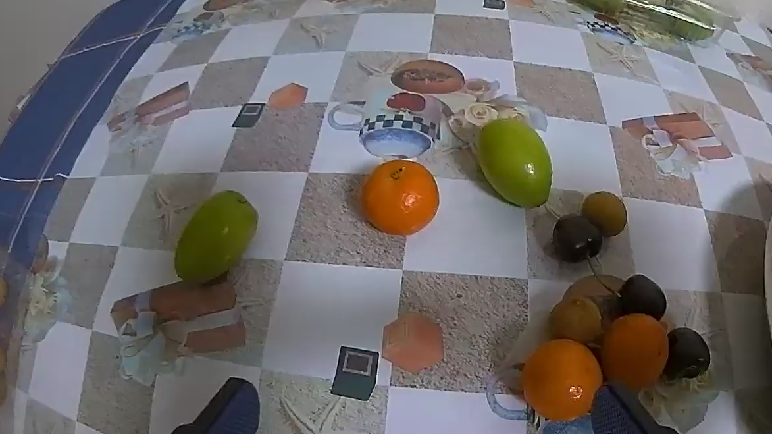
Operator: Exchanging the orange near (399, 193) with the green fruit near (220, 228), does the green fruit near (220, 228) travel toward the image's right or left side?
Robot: right
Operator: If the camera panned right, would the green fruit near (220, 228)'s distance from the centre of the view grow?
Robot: yes
